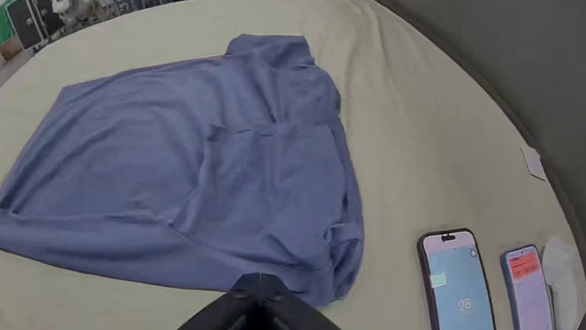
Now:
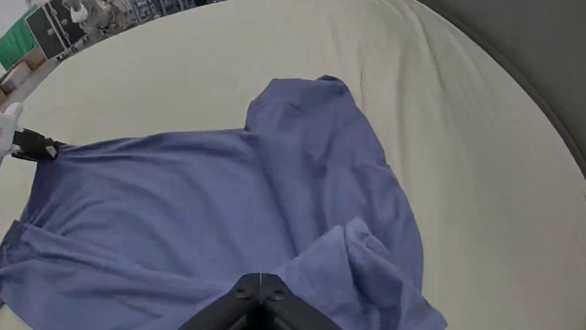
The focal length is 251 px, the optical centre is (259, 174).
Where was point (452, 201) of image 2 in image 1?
[386, 131]
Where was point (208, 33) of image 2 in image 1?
[190, 21]
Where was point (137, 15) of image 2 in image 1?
[116, 9]
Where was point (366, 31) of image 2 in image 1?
[328, 23]
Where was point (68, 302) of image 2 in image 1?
[61, 214]
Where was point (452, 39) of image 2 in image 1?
[403, 32]
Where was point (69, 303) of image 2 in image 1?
[61, 215]
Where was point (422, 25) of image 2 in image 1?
[378, 21]
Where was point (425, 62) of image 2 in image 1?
[374, 46]
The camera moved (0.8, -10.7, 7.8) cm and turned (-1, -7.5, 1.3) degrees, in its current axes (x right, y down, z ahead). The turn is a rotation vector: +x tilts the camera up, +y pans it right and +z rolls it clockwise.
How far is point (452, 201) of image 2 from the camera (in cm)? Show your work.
Match in image 1: (386, 131)
Lens distortion: too large to triangulate
Depth by eye ≈ 23.5 cm
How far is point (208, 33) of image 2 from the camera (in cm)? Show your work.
Match in image 1: (190, 21)
Lens distortion: too large to triangulate
Depth by eye ≈ 69.5 cm
